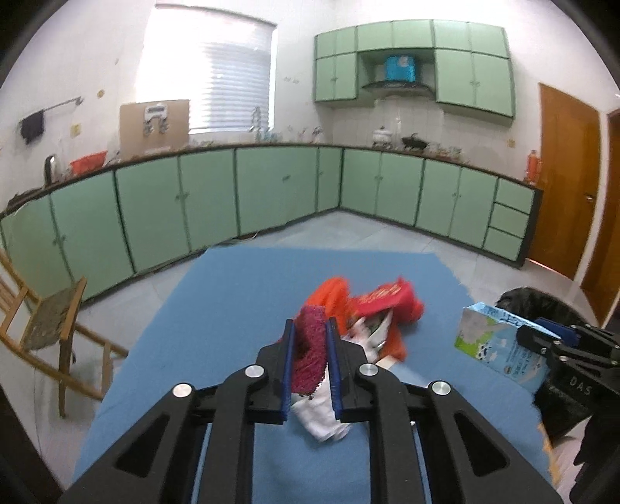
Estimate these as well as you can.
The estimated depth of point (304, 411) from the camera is 179 millimetres.
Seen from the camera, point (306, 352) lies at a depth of 102 millimetres.
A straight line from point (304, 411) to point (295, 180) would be 2051 millimetres long.
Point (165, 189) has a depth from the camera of 1234 millimetres.
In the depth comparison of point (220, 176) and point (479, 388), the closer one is point (479, 388).
